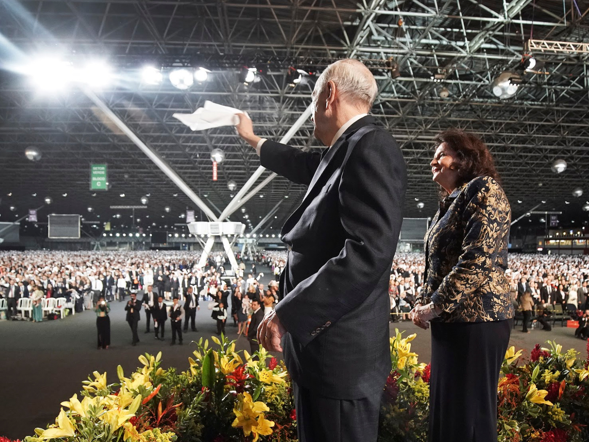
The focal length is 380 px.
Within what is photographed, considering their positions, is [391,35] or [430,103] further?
[430,103]

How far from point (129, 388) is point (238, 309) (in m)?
8.37

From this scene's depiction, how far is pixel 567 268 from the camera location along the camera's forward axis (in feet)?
70.7

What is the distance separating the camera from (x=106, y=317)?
779 centimetres

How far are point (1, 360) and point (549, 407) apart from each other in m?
8.40

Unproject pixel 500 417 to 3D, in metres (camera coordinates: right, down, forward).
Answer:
(1.25, 1.20, 2.36)

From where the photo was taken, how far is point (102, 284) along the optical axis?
14.7 meters

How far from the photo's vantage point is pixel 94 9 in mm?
9510

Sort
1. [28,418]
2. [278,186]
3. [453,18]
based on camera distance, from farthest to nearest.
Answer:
[278,186]
[453,18]
[28,418]

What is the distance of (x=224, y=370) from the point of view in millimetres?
2238

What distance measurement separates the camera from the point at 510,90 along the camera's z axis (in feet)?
32.4

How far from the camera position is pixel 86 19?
960 centimetres

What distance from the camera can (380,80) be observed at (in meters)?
14.9

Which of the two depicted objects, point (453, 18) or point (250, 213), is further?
point (250, 213)

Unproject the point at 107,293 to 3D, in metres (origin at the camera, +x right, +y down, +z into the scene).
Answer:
(-8.04, 3.12, 15.76)

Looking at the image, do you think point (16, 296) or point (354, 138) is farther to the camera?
point (16, 296)

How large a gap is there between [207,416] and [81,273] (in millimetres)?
16876

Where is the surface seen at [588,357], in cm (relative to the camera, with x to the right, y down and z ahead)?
(233, 108, 311)

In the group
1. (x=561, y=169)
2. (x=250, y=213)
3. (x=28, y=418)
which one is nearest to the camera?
(x=28, y=418)

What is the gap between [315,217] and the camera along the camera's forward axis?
1181 mm

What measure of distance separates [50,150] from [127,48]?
611 inches

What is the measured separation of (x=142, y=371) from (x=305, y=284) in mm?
1707

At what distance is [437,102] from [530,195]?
1162 inches
